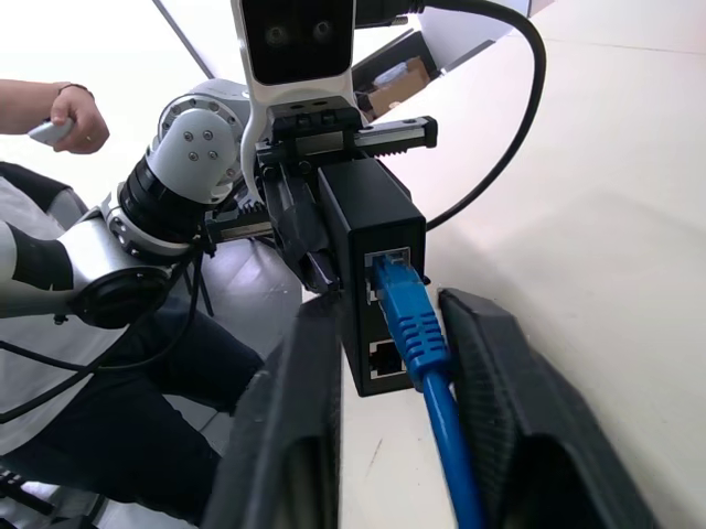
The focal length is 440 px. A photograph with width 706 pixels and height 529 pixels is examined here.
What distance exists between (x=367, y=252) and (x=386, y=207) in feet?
0.045

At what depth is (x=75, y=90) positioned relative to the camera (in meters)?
0.618

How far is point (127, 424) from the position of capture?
1.937 feet

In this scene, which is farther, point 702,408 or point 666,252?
point 666,252

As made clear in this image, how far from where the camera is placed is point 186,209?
0.276 metres

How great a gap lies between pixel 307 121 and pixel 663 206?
223 millimetres

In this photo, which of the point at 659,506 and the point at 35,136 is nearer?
the point at 659,506

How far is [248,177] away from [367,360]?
0.352 ft

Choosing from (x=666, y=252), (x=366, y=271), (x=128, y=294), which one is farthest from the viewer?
(x=128, y=294)

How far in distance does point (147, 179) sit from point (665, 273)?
29.6cm

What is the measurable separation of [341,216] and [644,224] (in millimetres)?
225

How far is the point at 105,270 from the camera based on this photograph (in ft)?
0.944

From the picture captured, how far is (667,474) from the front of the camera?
163 mm

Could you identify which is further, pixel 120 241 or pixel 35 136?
pixel 35 136

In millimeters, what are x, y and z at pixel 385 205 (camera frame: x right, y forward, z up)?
(10, 116, 16)

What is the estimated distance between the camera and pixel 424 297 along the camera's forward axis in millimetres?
98

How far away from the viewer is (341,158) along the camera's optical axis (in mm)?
165

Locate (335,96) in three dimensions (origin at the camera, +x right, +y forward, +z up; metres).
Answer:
(-0.004, 0.171, 0.066)

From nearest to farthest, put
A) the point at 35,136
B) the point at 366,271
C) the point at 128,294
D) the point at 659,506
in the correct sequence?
the point at 366,271
the point at 659,506
the point at 128,294
the point at 35,136

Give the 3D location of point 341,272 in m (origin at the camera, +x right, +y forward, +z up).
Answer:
(-0.002, 0.123, -0.002)

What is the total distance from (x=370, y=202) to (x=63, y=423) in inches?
24.32

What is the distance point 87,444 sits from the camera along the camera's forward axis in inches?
22.48

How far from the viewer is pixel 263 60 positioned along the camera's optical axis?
152 mm
